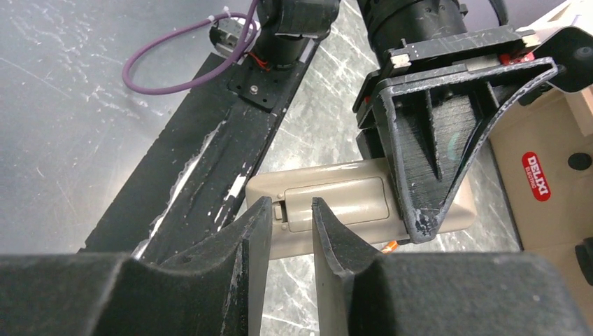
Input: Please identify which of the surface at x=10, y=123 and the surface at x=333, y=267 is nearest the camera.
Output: surface at x=333, y=267
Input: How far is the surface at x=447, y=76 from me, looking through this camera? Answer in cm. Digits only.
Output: 15.8
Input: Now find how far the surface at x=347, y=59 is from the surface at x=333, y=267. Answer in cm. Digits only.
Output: 50.7
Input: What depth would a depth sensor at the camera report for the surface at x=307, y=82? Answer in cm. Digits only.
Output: 47.6
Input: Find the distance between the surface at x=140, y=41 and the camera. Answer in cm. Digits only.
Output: 40.9
